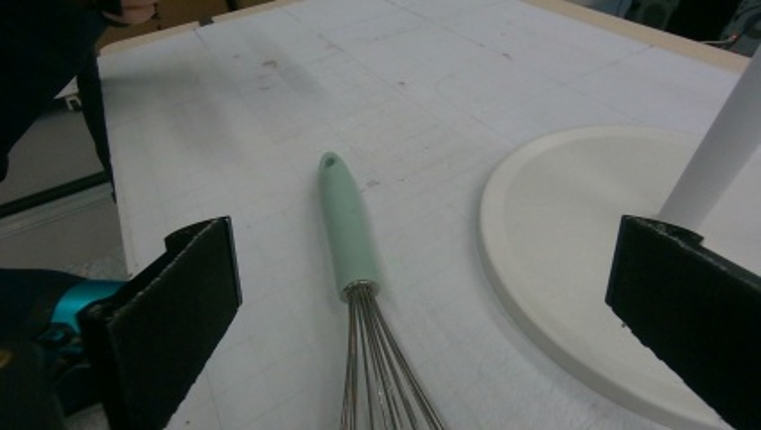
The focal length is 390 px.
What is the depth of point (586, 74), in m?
0.362
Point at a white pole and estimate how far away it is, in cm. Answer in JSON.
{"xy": [731, 142], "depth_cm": 16.8}
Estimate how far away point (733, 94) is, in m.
0.162
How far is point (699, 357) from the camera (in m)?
0.070
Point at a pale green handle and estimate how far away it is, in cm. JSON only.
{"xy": [352, 251], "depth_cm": 20.2}
